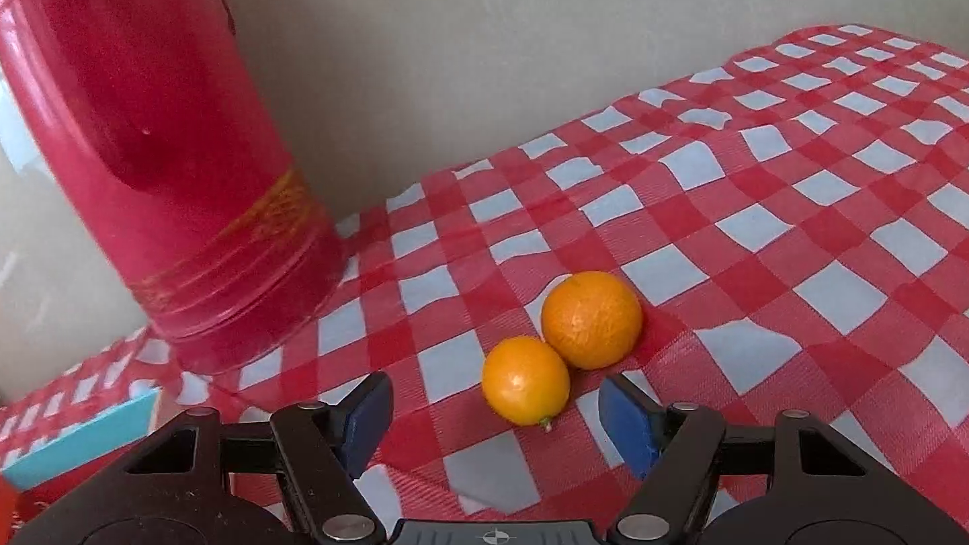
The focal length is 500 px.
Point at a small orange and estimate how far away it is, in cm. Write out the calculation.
Position in the image: (591, 317)
Edges: (558, 285), (628, 353)
Size in pixels = sqrt((628 - 558)^2 + (353 - 285)^2) = 98 px
Physical size: about 3.8 cm
Depth = focal length * physical size / size in pixels = 500 * 3.8 / 98 = 19.4 cm
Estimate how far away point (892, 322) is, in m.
0.155
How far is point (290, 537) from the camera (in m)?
0.056
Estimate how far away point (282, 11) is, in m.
0.319
